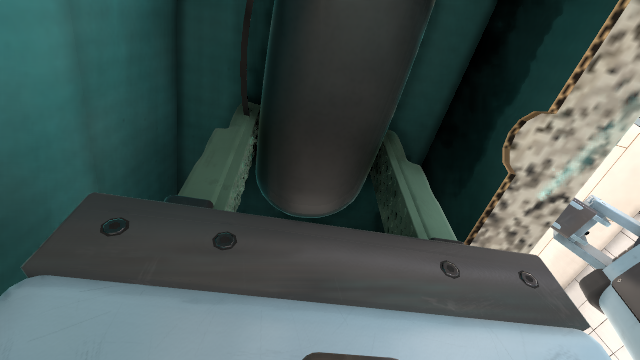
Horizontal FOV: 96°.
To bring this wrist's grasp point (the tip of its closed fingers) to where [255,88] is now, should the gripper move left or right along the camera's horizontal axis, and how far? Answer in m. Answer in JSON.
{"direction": "left", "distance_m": 0.032}

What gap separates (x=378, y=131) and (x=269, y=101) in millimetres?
48

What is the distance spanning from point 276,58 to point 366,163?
5.9cm

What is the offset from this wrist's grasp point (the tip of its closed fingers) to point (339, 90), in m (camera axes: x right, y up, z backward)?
(0.009, 0.010, 0.041)

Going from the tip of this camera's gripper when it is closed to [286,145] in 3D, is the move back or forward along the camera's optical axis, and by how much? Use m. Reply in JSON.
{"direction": "back", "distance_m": 0.031}

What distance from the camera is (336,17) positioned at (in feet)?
0.32

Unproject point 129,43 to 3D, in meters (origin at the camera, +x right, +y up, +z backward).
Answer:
(-0.069, 0.050, -0.105)

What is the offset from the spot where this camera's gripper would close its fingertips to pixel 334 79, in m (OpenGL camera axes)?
(0.007, 0.013, 0.044)

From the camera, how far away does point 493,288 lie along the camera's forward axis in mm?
65

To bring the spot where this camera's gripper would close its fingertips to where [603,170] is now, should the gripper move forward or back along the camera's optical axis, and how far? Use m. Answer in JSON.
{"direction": "forward", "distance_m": 1.010}

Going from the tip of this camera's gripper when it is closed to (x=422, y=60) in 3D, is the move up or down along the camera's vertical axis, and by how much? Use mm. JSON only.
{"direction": "up", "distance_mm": 34}

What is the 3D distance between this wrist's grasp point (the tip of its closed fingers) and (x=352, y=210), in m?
0.06

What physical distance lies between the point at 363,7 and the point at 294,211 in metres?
0.09

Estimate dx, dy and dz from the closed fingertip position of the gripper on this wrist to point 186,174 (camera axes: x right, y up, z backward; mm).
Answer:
(-80, -21, -25)

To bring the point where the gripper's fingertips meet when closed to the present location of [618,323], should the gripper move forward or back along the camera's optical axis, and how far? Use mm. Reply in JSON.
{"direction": "forward", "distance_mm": 193}

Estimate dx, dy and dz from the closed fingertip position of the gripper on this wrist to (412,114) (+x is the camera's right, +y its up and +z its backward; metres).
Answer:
(0.051, 0.011, -0.004)

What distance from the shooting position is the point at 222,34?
0.451 feet

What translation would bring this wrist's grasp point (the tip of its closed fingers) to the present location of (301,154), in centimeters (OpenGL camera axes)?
(-0.6, -1.3, 2.9)

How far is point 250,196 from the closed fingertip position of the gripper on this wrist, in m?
0.06

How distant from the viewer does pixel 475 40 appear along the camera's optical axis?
13.7cm
